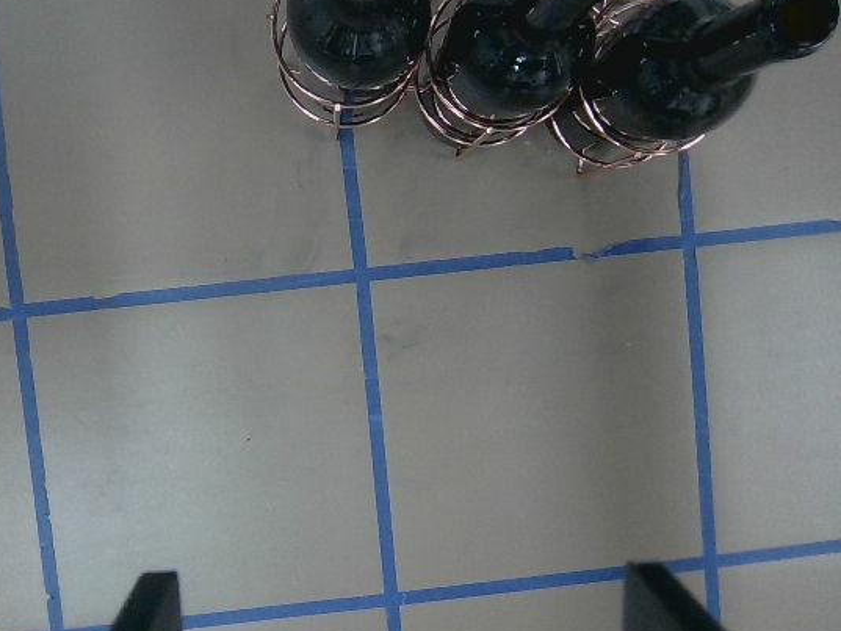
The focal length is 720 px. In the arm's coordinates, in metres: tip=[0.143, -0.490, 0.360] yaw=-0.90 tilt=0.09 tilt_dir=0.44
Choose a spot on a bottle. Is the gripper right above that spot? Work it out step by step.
Bottle: at (359, 5)
Spot straight below the gripper: (351, 393)
Offset right in the image ≈ 0.000 m
Offset up in the image ≈ 0.191 m
Image right, in the arm's axes = (cos(yaw), sin(yaw)) = (cos(-0.90), sin(-0.90)) = (0.622, -0.783)
Image up, in the arm's axes = (-sin(yaw), cos(yaw)) = (0.783, 0.622)
Move = offset right × image right + offset up × image up = 0.000 × (0.622, -0.783) + 0.191 × (0.783, 0.622) = (0.150, 0.119) m
New position = tip + move = (0.143, -0.490) + (0.150, 0.119) = (0.293, -0.371) m
Length of the move = √(0.150² + 0.119²) = 0.191 m
Lined up (within 0.02 m)? 0.191 ≥ 0.02, so no
